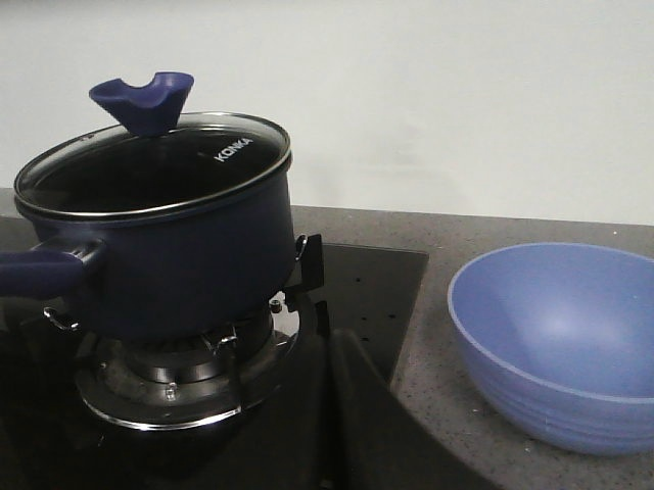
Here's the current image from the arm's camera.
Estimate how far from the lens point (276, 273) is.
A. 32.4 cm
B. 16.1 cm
A
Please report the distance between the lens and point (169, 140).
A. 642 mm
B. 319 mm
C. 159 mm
B
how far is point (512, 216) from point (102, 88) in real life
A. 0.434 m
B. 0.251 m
A
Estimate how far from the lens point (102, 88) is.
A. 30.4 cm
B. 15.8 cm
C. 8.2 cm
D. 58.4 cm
A
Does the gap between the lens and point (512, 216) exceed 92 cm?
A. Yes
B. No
B
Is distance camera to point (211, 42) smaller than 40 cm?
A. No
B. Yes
A
